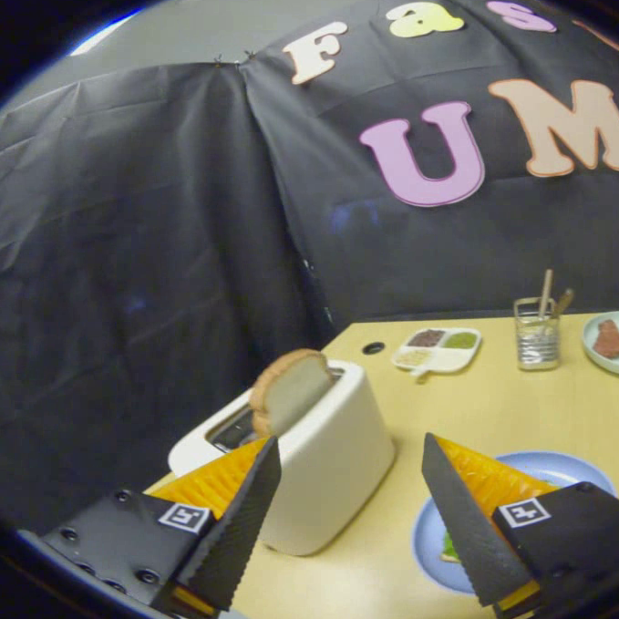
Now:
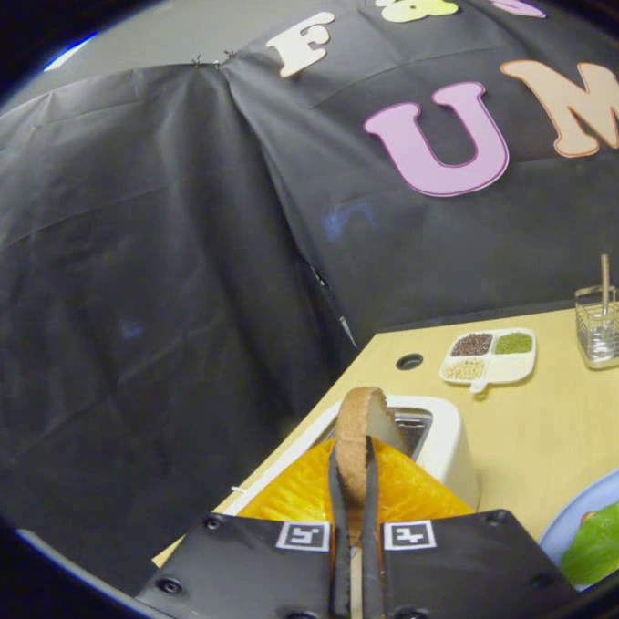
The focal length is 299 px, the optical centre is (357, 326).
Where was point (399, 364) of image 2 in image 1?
[365, 349]
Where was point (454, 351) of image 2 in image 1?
[410, 342]
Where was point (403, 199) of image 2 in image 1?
[387, 206]
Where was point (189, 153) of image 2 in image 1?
[204, 152]
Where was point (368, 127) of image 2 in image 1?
[363, 139]
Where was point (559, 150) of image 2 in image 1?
[531, 170]
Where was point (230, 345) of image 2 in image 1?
[224, 322]
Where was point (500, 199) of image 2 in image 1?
[476, 212]
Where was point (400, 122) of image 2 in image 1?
[391, 136]
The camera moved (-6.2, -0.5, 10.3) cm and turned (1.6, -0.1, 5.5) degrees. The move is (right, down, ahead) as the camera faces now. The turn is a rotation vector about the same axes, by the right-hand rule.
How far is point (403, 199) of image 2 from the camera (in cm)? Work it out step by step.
Same point in image 1: (387, 206)
Lens distortion: too large to triangulate
Depth by eye ≈ 65.1 cm
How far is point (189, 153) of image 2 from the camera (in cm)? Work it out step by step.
Same point in image 1: (204, 152)
Lens distortion: too large to triangulate
Depth by eye ≈ 56.1 cm
